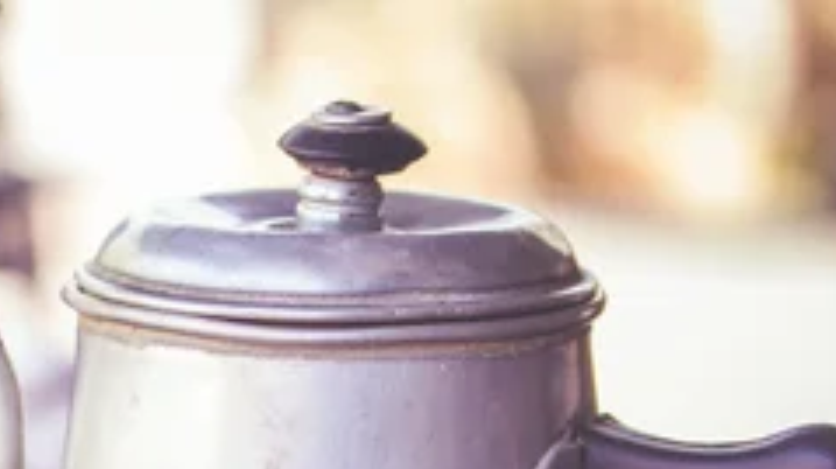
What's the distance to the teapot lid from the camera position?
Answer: About 29.7 inches from the camera.
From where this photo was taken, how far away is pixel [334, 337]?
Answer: Its depth is about 29.7 inches.
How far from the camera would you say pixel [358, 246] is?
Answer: Its depth is about 29.6 inches.
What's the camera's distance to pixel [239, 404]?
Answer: It's roughly 30.2 inches from the lens.
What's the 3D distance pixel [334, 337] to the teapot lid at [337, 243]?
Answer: The distance is about 0.7 inches.
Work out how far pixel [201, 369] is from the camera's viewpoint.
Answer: About 30.3 inches.
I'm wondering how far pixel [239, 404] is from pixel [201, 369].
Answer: ~0.4 inches
